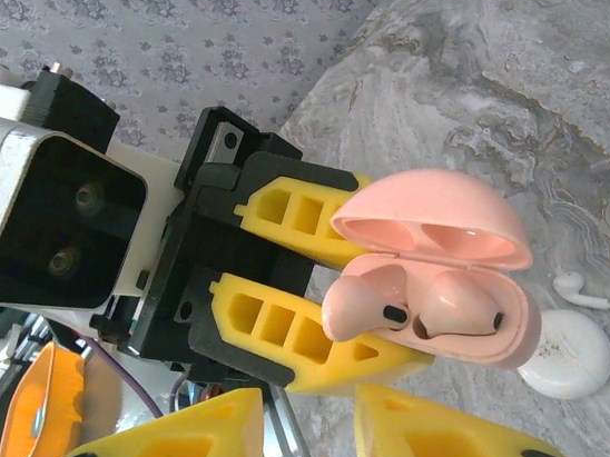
If I'm looking through this camera, how far away is the table @ [525, 86]? Use inches. No need to be exact. -> 14 inches
I'm trying to tell which is farther from the camera, pixel [538, 106] or the round disc @ [570, 358]. -> pixel [538, 106]
Quick check: how far is the table @ [525, 86] from the loose earbud @ [580, 291]? Use inches. No need to be exact. -> 7 inches
How far from the camera would you say the loose earbud @ [580, 291] is? Use inches. No need to be exact. -> 10 inches
closer to camera: pixel [327, 181] or pixel [533, 334]? -> pixel [533, 334]
closest to cam between pixel [263, 344] and pixel [340, 426]? -> pixel [263, 344]
